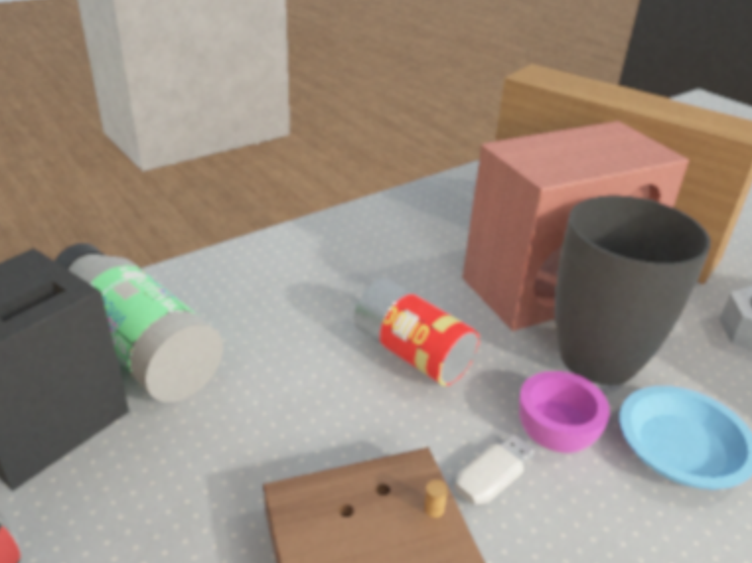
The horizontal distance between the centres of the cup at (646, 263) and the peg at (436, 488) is 152 millimetres.
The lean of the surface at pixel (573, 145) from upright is 90 degrees.
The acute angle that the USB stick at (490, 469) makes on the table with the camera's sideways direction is 43 degrees.
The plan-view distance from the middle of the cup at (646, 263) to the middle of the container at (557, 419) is 60 millimetres.
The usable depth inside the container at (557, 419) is 14 millimetres.
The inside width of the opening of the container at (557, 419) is 32 millimetres.
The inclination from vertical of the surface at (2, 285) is 90 degrees.
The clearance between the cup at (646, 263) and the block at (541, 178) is 5 millimetres.
